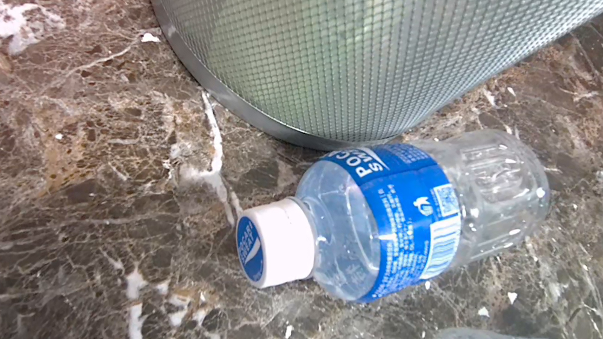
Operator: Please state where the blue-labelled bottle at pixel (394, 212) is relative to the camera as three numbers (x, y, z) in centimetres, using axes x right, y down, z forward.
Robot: 4.6, 2.4, 16.1
